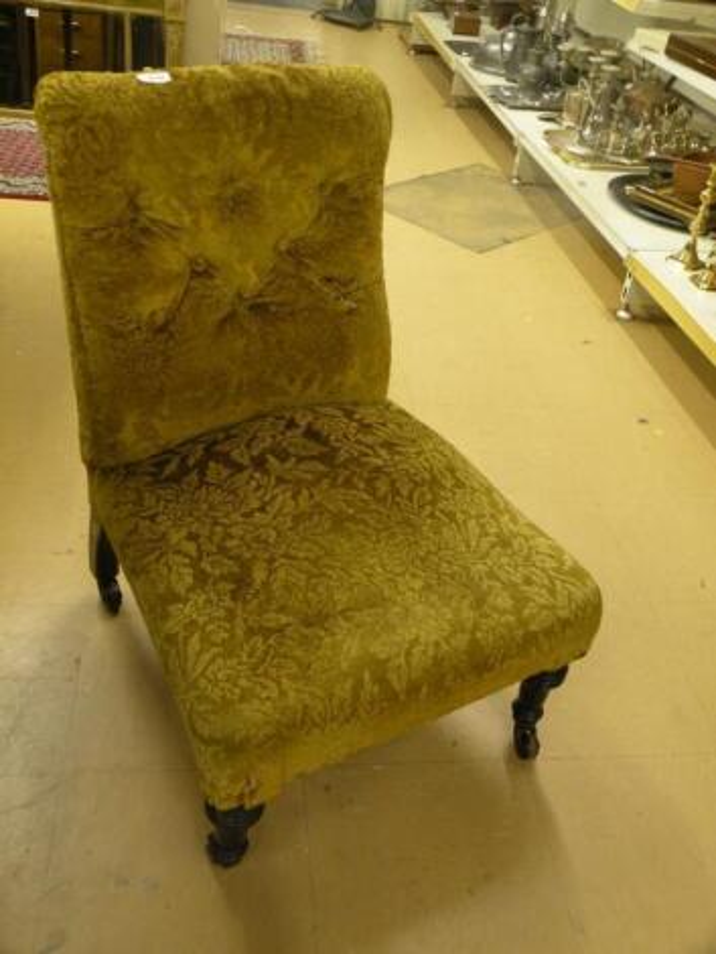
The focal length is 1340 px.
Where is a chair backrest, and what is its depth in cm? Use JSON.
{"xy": [216, 246], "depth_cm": 160.2}
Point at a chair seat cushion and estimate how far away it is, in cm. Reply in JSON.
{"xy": [331, 587], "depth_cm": 150.8}
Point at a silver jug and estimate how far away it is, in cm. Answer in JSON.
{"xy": [516, 47], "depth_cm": 395.9}
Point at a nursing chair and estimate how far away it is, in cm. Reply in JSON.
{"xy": [280, 433], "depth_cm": 169.6}
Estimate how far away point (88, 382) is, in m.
1.59
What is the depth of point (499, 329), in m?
2.84
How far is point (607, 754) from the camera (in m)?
1.82
